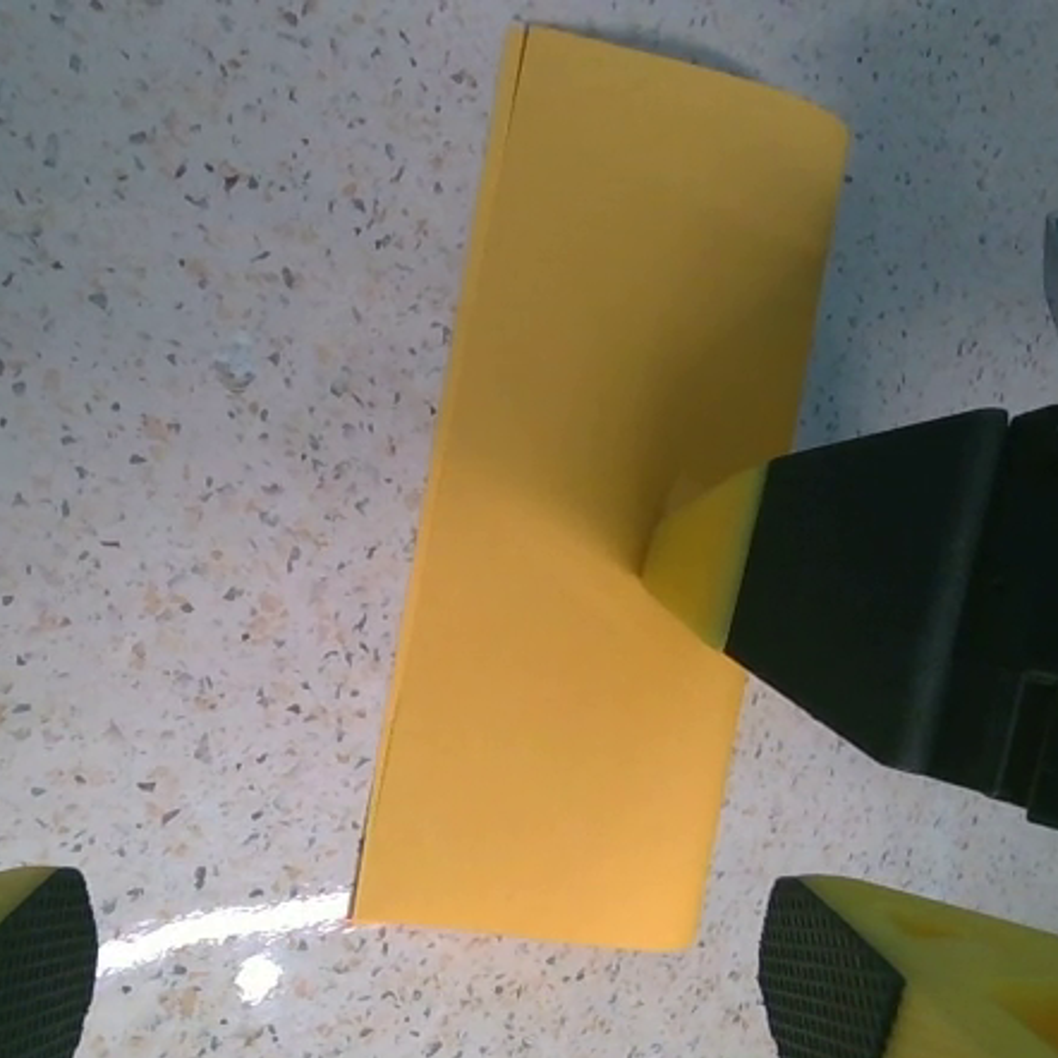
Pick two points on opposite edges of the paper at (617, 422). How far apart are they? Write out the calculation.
True size ≈ 20.8 cm
Endpoints: (526, 933), (681, 66)
Size in pixels = sqrt((681 - 526)^2 + (933 - 66)^2) = 881 px
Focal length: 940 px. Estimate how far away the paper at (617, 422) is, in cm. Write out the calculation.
Depth = focal length * true size / size in pixels = 940 * 20.8 / 881 = 22.2 cm
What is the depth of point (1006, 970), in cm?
7.0
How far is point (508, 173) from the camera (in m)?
0.195
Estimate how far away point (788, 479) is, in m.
0.165
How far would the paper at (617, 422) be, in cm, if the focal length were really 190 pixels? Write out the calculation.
Depth = focal length * true size / size in pixels = 190 * 20.8 / 881 = 4.5 cm
